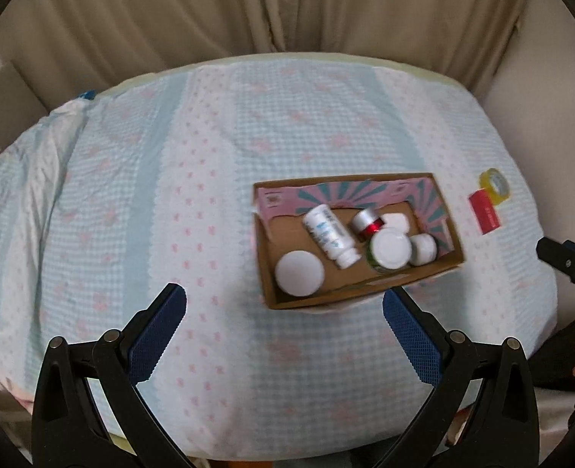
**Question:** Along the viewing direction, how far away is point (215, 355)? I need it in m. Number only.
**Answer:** 0.320

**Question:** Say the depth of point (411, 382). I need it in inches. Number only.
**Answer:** 12.0

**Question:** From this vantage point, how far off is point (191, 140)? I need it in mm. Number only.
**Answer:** 456

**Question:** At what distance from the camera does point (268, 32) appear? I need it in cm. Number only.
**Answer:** 54.6

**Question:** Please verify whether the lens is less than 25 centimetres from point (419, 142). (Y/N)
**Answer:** N

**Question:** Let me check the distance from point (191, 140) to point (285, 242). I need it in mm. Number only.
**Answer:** 310

